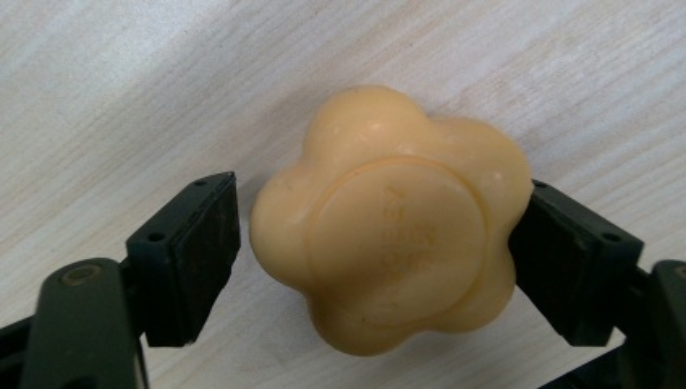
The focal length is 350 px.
Comparing how far the yellow-orange flower-shaped soap bar at pixel 389,226 and point 397,362 are from the camera, the farther is point 397,362.
The segment joining the yellow-orange flower-shaped soap bar at pixel 389,226 and point 437,96 has a length of 5 cm.
Between point 167,354 and point 356,21, the one more in the foreground is point 356,21.
